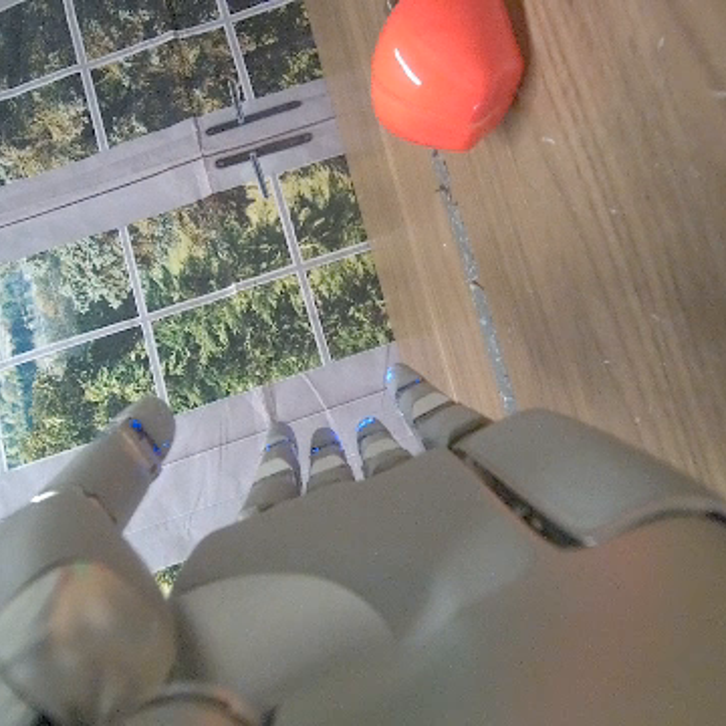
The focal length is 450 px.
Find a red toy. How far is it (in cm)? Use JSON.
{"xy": [446, 57], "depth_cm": 16.8}
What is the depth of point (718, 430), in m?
0.13
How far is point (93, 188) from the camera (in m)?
0.57
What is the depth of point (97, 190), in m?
0.57
